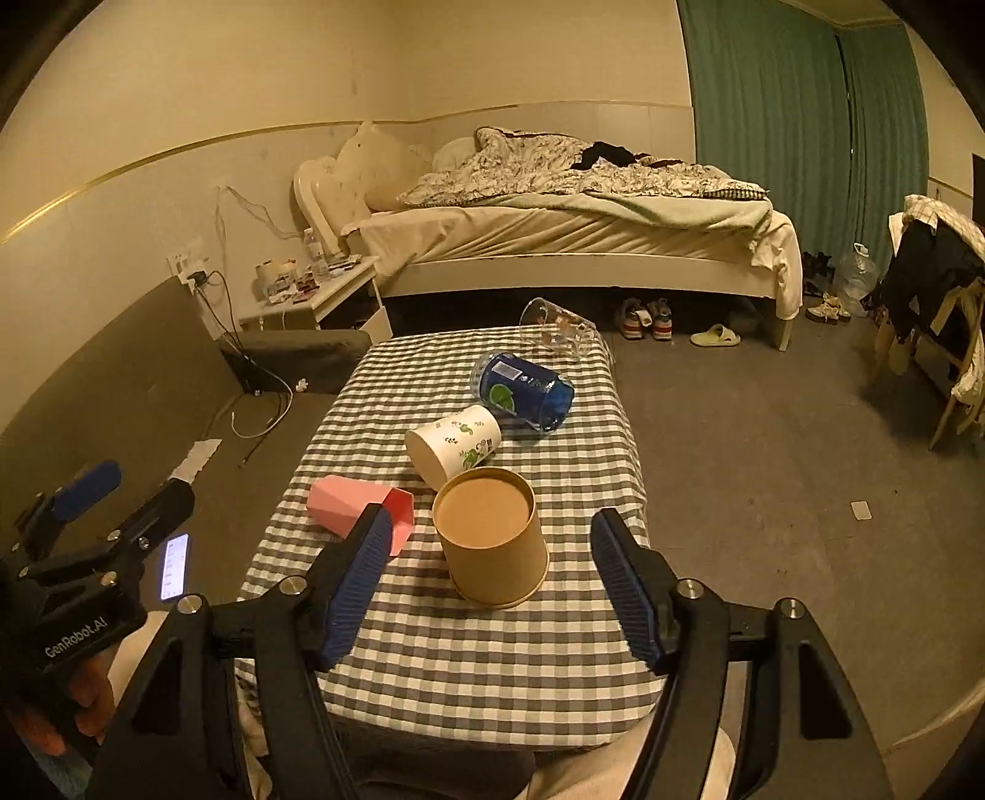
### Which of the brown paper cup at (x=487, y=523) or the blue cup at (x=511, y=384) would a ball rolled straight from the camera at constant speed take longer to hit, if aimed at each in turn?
the blue cup

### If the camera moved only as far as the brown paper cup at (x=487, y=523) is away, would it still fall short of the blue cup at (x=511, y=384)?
yes

